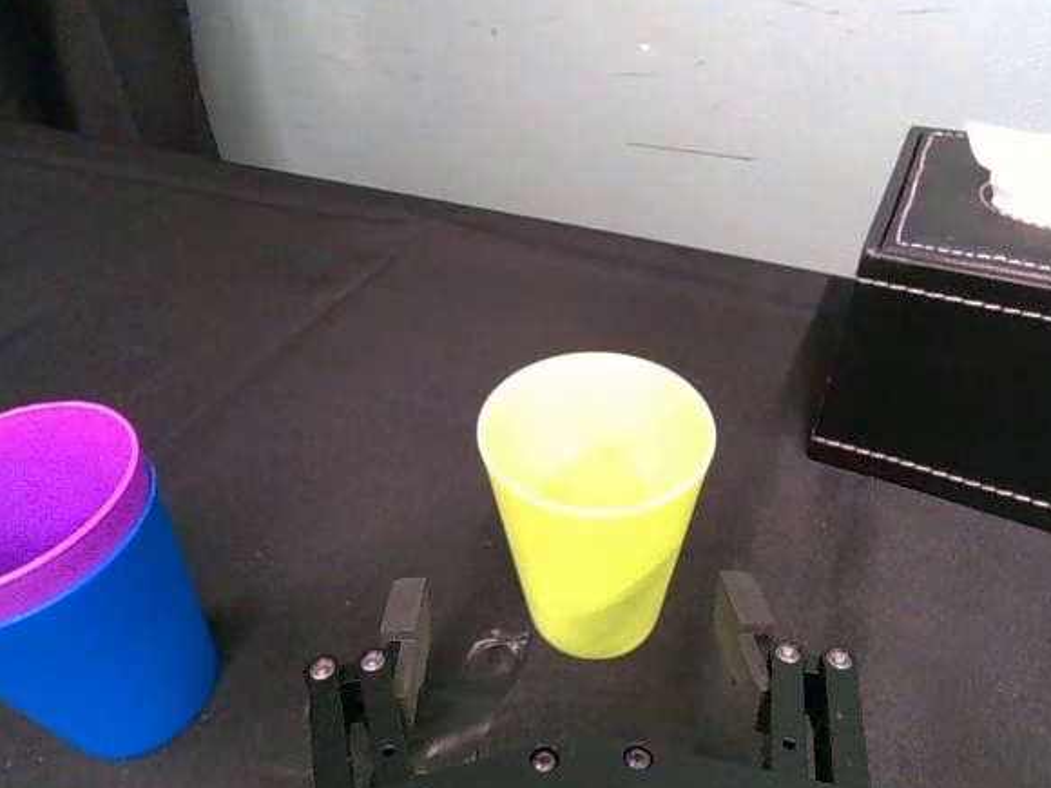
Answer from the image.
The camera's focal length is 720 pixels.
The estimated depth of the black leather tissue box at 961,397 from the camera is 24.2 cm.
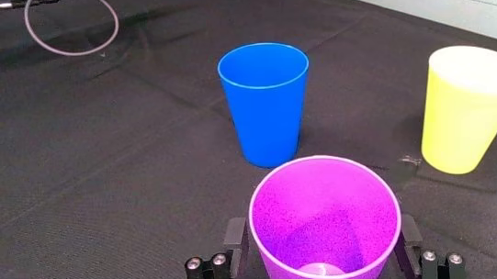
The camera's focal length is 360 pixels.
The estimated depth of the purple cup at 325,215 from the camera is 19.7 cm.
